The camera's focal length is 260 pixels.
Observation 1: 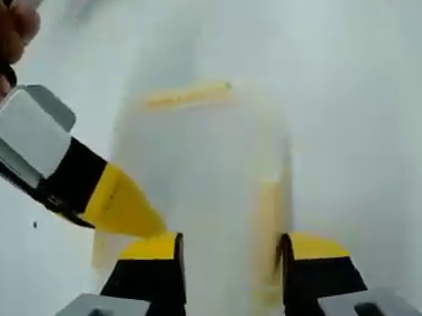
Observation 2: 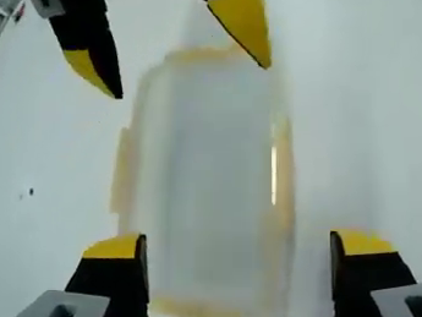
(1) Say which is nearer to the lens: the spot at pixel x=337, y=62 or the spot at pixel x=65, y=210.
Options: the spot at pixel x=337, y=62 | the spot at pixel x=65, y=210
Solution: the spot at pixel x=337, y=62
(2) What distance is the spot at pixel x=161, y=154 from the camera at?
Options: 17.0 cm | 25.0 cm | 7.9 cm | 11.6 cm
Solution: 25.0 cm
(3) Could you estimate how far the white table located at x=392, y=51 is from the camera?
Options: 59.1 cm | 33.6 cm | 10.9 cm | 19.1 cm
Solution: 19.1 cm
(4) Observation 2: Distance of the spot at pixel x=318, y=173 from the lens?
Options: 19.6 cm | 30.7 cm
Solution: 19.6 cm
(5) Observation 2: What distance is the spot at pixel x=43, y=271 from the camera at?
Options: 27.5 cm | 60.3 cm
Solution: 27.5 cm
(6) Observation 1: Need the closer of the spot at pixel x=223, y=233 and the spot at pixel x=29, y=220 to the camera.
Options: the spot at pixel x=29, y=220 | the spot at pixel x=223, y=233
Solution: the spot at pixel x=223, y=233
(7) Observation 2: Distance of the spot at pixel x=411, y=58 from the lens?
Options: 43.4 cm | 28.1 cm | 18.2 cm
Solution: 18.2 cm
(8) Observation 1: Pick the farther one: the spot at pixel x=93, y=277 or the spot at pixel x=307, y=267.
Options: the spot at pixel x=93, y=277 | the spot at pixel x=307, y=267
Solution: the spot at pixel x=93, y=277
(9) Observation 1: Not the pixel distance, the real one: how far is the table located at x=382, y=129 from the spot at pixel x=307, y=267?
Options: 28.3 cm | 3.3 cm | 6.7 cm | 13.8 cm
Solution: 13.8 cm
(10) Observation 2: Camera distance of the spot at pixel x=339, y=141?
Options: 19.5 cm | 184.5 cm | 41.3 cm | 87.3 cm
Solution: 19.5 cm
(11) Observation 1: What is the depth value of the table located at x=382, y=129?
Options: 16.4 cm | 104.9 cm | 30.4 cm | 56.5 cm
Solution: 16.4 cm
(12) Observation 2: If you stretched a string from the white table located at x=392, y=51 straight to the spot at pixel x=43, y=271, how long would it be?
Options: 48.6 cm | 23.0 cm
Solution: 48.6 cm
